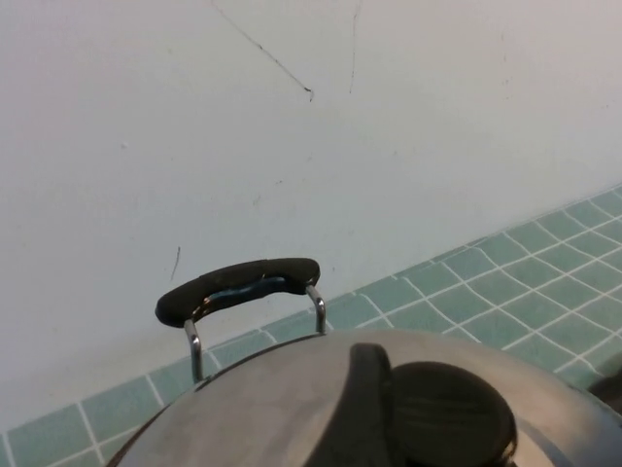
From the camera, how far is the surface at (16, 377)?
a) 148 millimetres b) 92 millimetres c) 239 millimetres d) 385 millimetres

d) 385 millimetres

Of the two, the surface at (577, 227) and the surface at (222, 89), which one is farther back?
a) the surface at (222, 89) b) the surface at (577, 227)

b) the surface at (577, 227)

How much further from the lens than the surface at (202, 285) is the surface at (573, 271)?
a) 361 millimetres b) 771 millimetres c) 1648 millimetres

a) 361 millimetres

What distance is the surface at (525, 80) from the camera at?
a) 296 millimetres b) 584 millimetres c) 1153 millimetres

b) 584 millimetres

I'd like the distance from the camera to the surface at (290, 304).
a) 529 millimetres b) 185 millimetres c) 109 millimetres d) 313 millimetres

a) 529 millimetres

